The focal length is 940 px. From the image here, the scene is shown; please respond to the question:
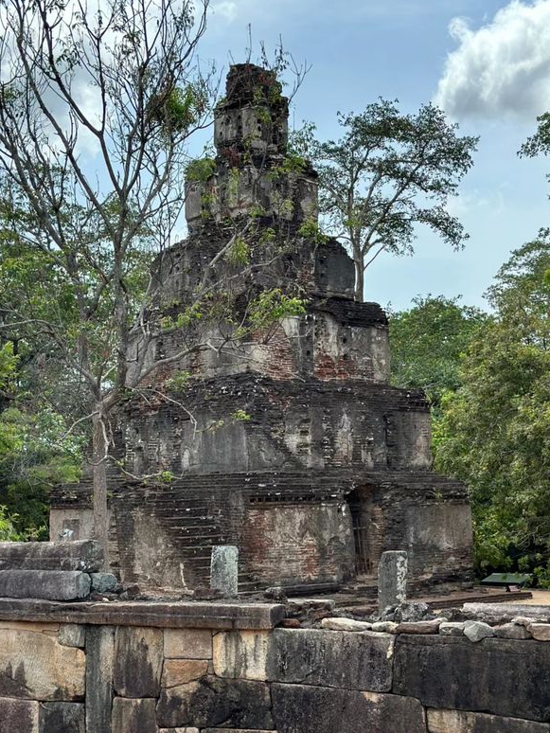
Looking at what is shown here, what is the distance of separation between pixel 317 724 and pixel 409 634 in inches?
32.2

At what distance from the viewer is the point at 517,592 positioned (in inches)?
776

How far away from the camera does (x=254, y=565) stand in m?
17.1

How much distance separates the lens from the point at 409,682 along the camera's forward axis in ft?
17.9

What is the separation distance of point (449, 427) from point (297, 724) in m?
18.9

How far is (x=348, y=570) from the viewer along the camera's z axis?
18.3 m

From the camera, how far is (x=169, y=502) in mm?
17257

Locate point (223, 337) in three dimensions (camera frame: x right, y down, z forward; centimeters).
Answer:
(-105, -59, 1933)

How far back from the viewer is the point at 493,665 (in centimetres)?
518

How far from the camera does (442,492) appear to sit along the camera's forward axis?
20078 millimetres

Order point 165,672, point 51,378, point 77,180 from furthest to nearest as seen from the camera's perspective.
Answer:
point 51,378 > point 77,180 > point 165,672

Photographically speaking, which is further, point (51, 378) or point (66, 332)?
point (51, 378)

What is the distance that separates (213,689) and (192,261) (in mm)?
15286

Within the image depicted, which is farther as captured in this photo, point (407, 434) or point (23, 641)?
point (407, 434)

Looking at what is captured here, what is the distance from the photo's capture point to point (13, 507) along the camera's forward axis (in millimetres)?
28420

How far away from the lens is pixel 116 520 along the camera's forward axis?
1782cm

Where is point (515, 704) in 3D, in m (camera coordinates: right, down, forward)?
(1.29, 1.82, 5.06)

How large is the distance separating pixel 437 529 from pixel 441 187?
562 inches

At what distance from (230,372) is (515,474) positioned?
6849 millimetres

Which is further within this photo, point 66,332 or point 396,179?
point 396,179

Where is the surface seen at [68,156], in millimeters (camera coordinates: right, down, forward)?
(-3206, -3258, 14567)

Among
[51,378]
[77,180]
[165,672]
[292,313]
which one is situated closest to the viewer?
[165,672]

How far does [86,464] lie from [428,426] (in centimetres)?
757
